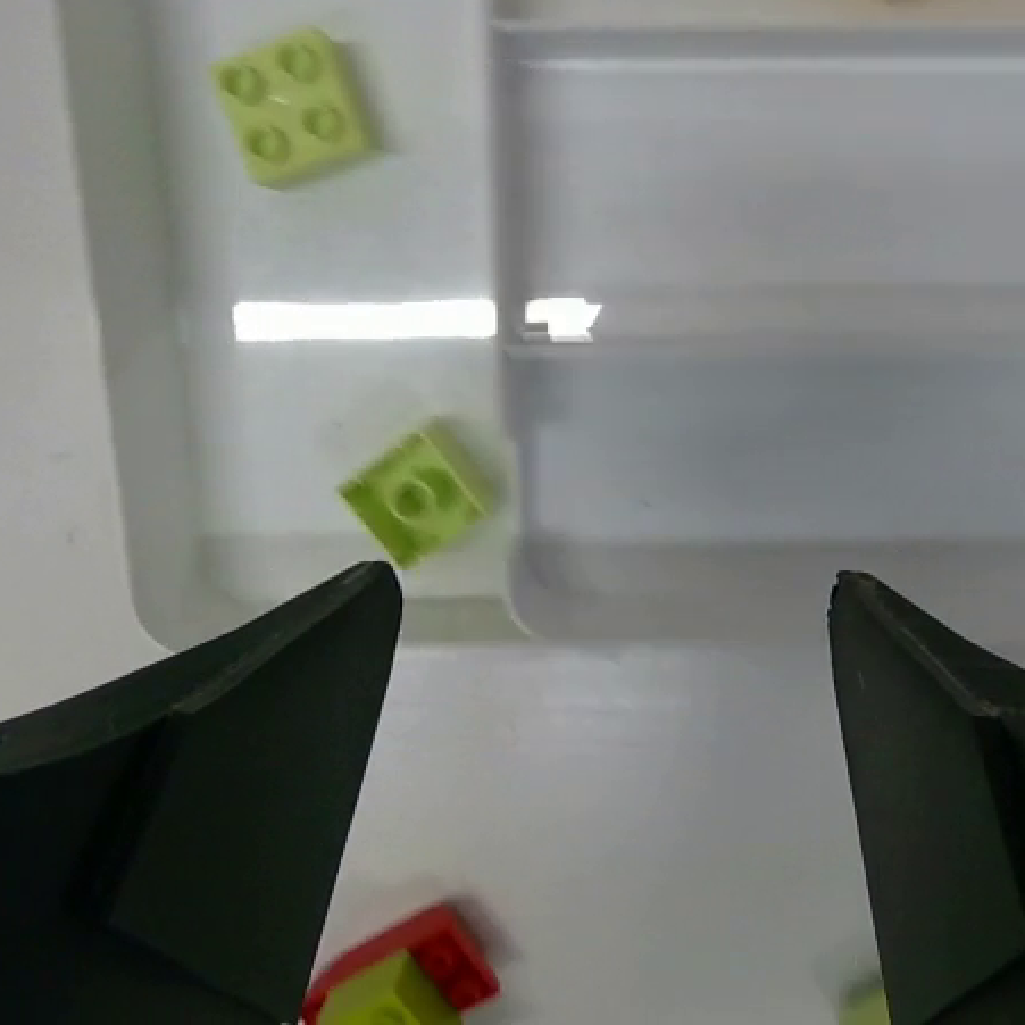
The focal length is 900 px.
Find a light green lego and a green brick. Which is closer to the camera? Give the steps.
Light green lego: pixel (287, 94), depth ≈ 23.4 cm
Green brick: pixel (394, 992), depth ≈ 27.6 cm
Compare the depths: 23.4 < 27.6
Answer: light green lego
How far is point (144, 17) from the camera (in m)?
0.243
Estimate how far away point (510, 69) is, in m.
0.247
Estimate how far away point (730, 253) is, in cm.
25.9
